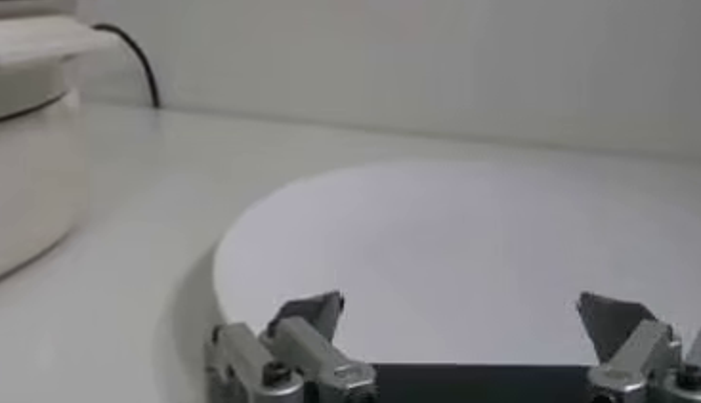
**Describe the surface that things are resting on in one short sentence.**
Things are resting on a smooth, glossy white surface in front of a pale wall.

**Where along the depth axis is the spot at pixel (100, 153), counting from the camera? Measure in millimetres. Just the number.**
563

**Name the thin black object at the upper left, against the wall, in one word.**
Cable

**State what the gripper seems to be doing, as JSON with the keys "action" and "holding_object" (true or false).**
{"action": "hovering with open jaws near a round white object", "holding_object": false}

**Can you tell me which is farther away, the spot at pixel (123, 209) or the spot at pixel (335, 69)?**
spot at pixel (335, 69)

**The spot at pixel (155, 233) and the spot at pixel (423, 295): which one is nearer to the camera?**
spot at pixel (423, 295)

**depth of the flat white plate at pixel (522, 251)
Measure in millimetres. Just the number.**
404

